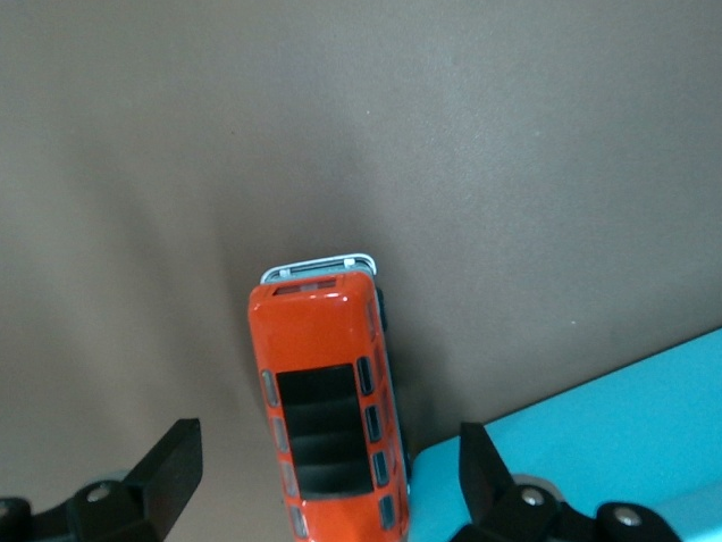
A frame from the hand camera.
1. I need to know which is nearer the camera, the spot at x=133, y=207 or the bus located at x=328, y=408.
bus located at x=328, y=408
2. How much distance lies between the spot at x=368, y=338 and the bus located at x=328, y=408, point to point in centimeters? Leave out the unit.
2.8
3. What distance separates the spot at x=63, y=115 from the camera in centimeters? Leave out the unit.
19.2
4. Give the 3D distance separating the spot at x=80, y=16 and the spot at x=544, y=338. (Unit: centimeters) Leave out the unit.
24.5
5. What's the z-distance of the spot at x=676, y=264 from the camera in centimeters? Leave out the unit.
19.1
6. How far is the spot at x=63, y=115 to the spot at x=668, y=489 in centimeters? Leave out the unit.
26.4
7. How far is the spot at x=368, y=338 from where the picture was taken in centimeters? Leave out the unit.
15.3
